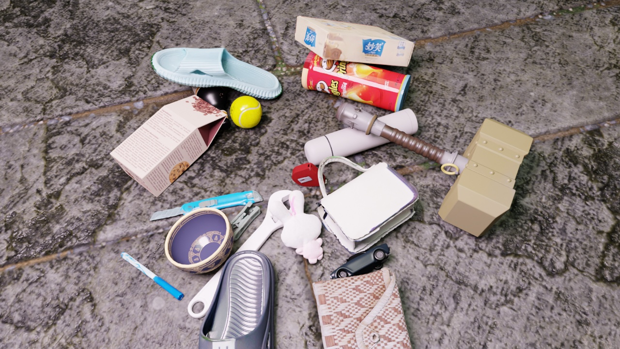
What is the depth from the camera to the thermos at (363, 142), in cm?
86.7
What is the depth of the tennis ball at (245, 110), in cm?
91.1
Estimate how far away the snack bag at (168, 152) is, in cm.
86.6
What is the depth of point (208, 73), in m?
0.888
